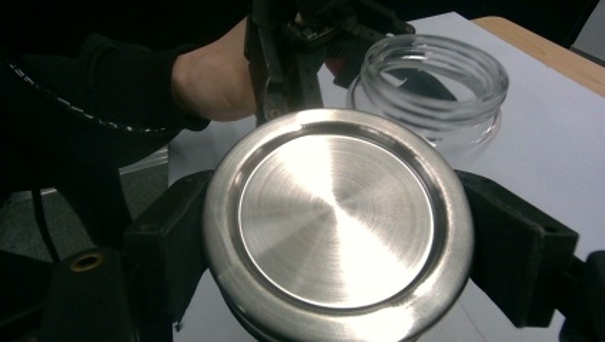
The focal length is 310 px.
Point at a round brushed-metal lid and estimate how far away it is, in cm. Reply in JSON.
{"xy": [336, 217], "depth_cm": 7.4}
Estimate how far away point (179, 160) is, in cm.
33.6
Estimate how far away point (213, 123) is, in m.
0.376
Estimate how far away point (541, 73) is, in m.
0.405
